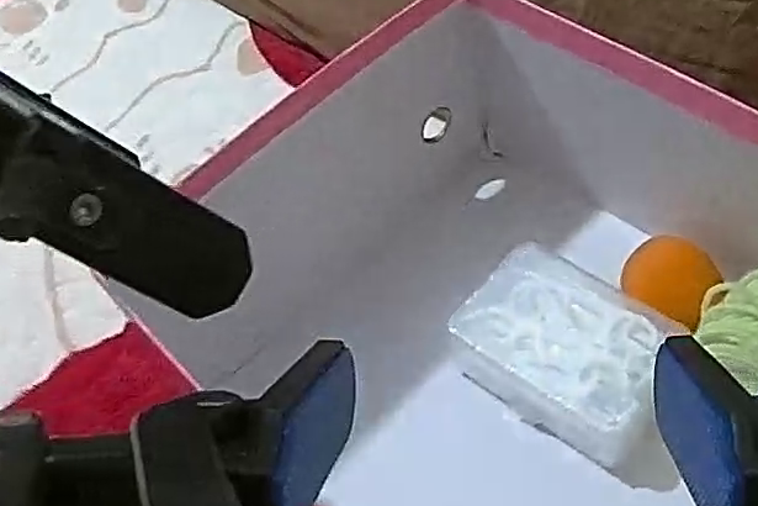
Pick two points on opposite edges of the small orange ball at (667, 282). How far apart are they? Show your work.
Real size ≈ 3.2 cm
Edges: (652, 309), (691, 242)
Size in pixels = sqrt((691 - 652)^2 + (309 - 242)^2) = 78 px
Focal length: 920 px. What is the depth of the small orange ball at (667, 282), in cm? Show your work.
Depth = focal length * real size / size in pixels = 920 * 3.2 / 78 = 37.7 cm
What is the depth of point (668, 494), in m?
0.33
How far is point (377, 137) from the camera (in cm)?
38.9
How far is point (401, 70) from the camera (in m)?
0.38
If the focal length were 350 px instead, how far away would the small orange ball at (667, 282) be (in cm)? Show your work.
Depth = focal length * real size / size in pixels = 350 * 3.2 / 78 = 14.4 cm
